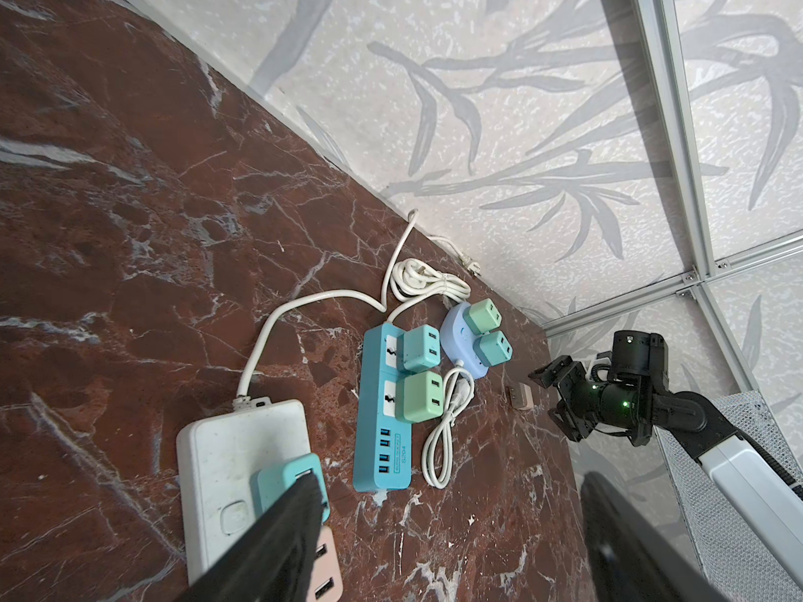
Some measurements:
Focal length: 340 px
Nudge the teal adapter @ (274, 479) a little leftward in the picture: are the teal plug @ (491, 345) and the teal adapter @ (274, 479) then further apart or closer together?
further apart
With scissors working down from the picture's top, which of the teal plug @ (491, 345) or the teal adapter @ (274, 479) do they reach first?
the teal plug
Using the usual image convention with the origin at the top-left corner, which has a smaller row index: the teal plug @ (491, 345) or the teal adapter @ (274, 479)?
the teal plug
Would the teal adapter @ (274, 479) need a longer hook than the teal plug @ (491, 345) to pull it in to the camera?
no
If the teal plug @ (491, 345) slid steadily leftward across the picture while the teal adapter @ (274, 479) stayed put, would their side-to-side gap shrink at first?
yes
